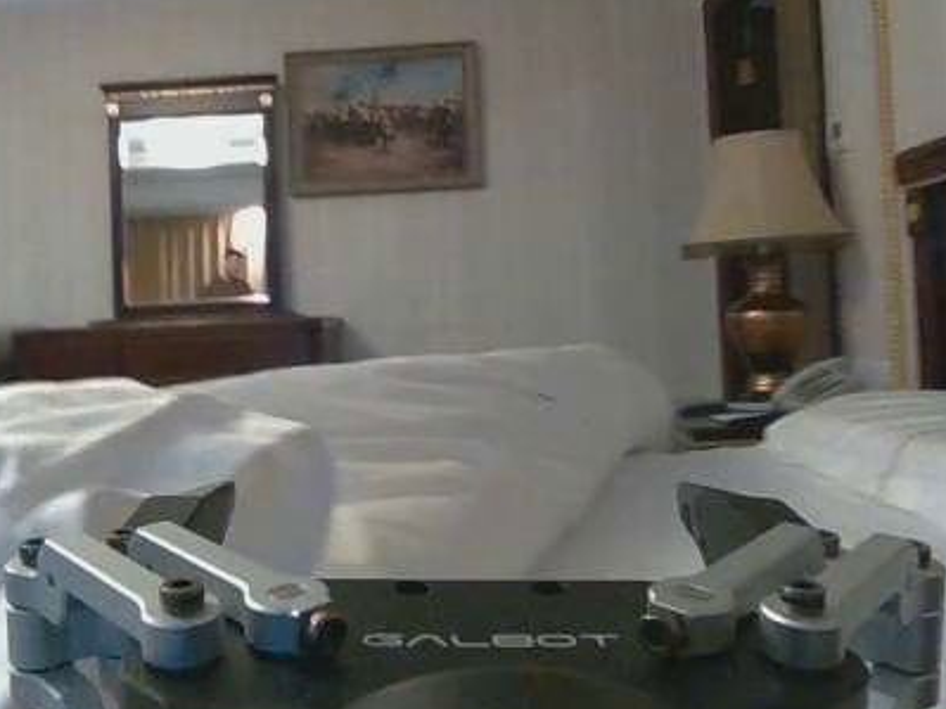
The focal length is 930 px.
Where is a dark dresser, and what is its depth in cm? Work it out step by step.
Position in the image: (183, 349)
Opposite edges: (17, 360), (337, 340)
Span in the image = sqrt((337 - 17)^2 + (360 - 340)^2) = 321 px
Physical span: about 116.5 cm
Distance from the camera = focal length * physical span / span in the image = 930 * 116.5 / 321 = 337.5 cm
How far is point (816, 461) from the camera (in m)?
1.578
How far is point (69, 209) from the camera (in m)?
3.885
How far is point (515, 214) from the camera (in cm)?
379.4
